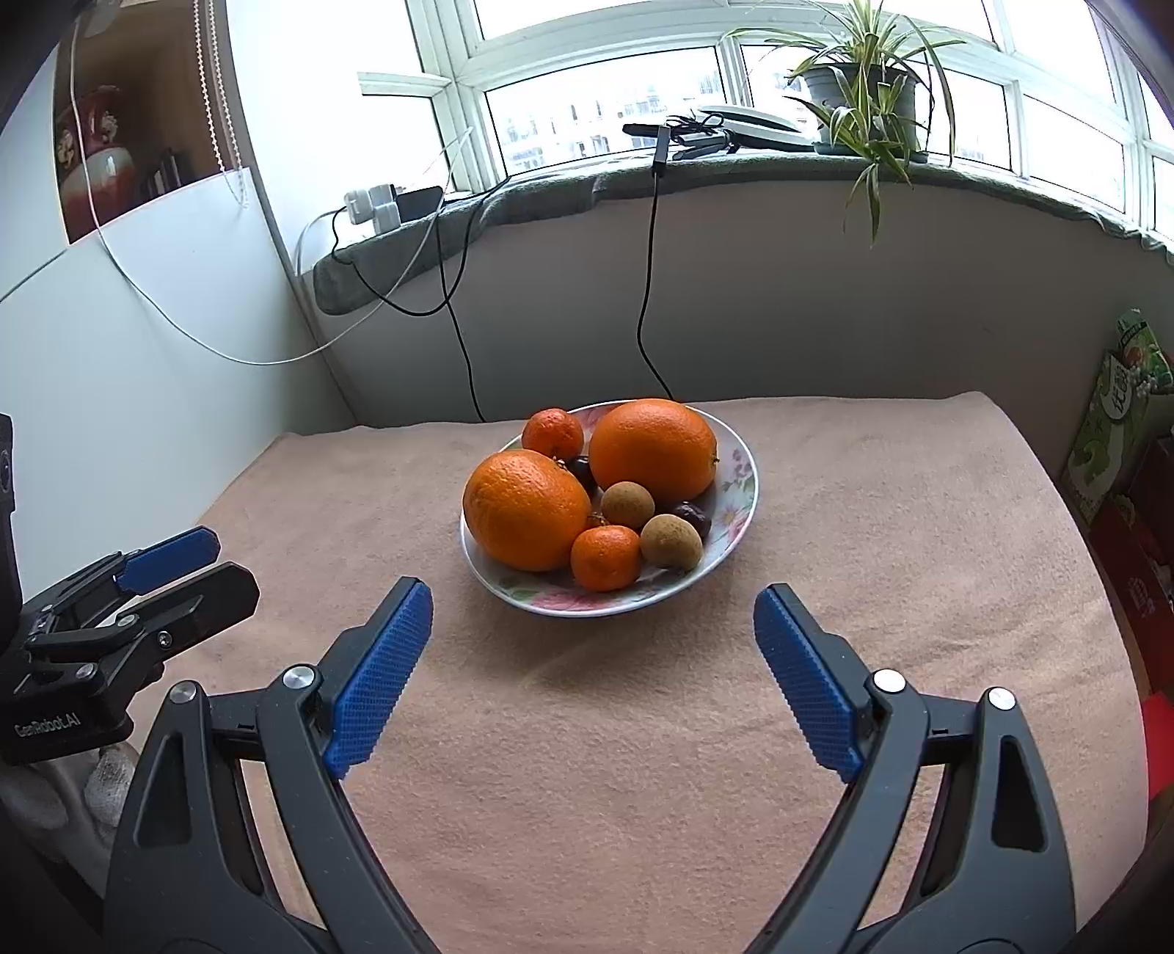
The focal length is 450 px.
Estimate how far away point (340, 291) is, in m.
0.518
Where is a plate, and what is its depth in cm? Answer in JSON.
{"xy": [548, 594], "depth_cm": 22.2}
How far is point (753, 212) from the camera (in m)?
0.373
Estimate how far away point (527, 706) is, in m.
0.194
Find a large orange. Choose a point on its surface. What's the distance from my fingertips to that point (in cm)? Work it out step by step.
Where the fingertips would meet: at (593, 588), depth ≈ 12.9 cm
Large orange: at (527, 508), depth ≈ 21.7 cm
Ahead = object depth - fingertip depth = 21.7 - 12.9 = 8.8 cm
Right of the fingertips ≈ -3.1 cm
Down from the fingertips ≈ -1.5 cm
Total distance = √(ahead² + right² + down²) = √(8.8² + (-3.1)² + (-1.5)²) = 9.4 cm
